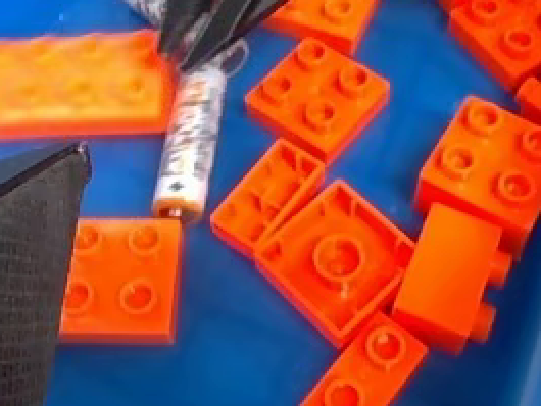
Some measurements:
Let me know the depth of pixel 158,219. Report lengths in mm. 218
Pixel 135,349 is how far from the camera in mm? 204
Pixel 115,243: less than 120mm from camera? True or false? False
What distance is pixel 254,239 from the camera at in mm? 208
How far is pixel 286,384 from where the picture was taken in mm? 198
